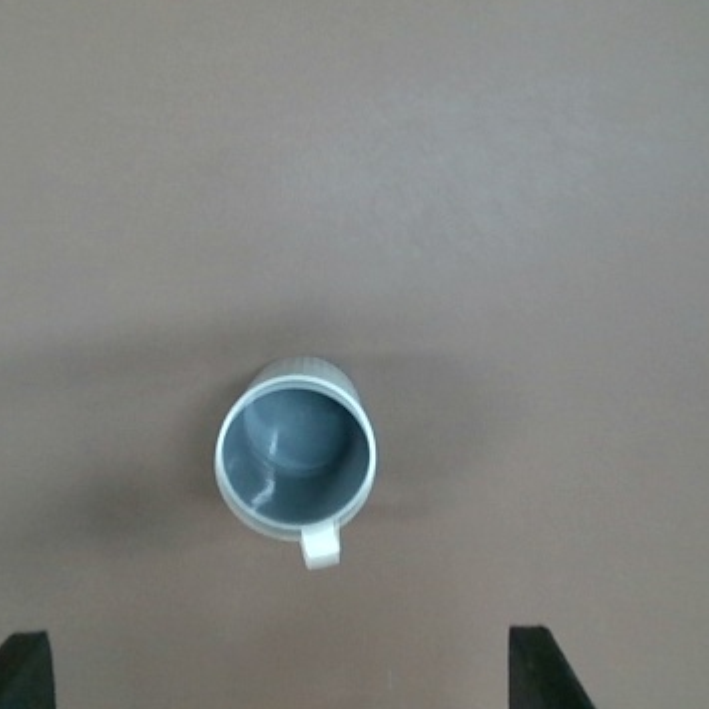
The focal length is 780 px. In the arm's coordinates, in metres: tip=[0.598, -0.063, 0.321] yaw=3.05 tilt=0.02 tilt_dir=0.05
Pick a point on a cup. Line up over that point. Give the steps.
Cup: at (294, 442)
Going straight down, the gripper lands at: (319, 397)
Offset right in the picture ~ -0.015 m
Offset up in the picture ~ -0.029 m
Picture right, in the arm's axes = (cos(yaw), sin(yaw)) = (cos(3.05), sin(3.05)) = (-0.996, 0.091)
Picture up, in the arm's axes = (-sin(yaw), cos(yaw)) = (-0.091, -0.996)
Move = offset right * picture right + offset up * picture up = -0.015 * (-0.996, 0.091) + (-0.029) * (-0.091, -0.996) = (0.018, 0.028) m
Target = tip + move = (0.598, -0.063) + (0.018, 0.028) = (0.616, -0.035) m
Length of the move = sqrt(0.018**2 + 0.028**2) = 0.033 m
Already lined up (within 0.02 m)? 0.033 >= 0.02, so no
